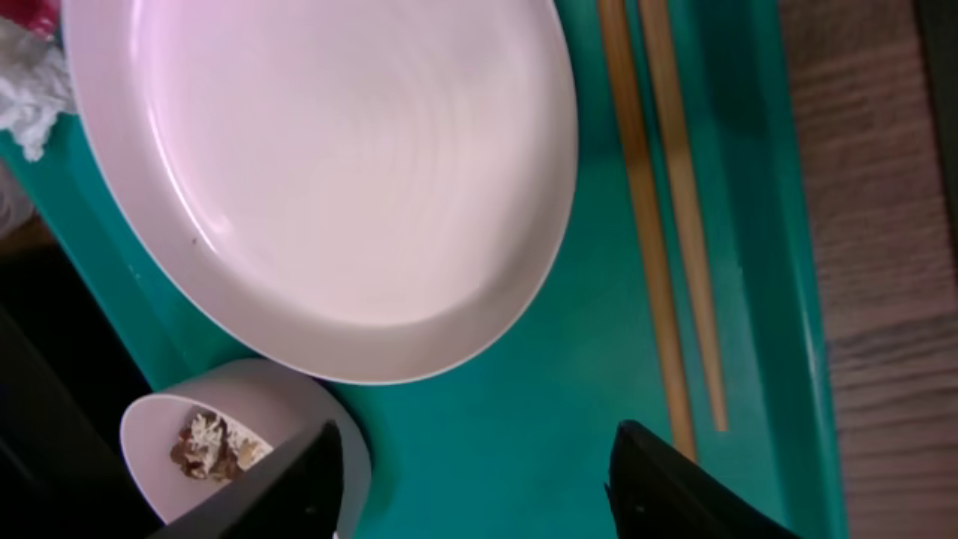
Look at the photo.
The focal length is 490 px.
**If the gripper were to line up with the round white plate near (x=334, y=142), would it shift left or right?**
left

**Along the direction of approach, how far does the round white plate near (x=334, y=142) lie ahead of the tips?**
10.1 centimeters

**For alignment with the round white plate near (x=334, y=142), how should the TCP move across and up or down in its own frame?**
5.0 centimeters left, 4.0 centimeters up

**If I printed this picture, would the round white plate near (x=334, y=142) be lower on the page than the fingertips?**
no

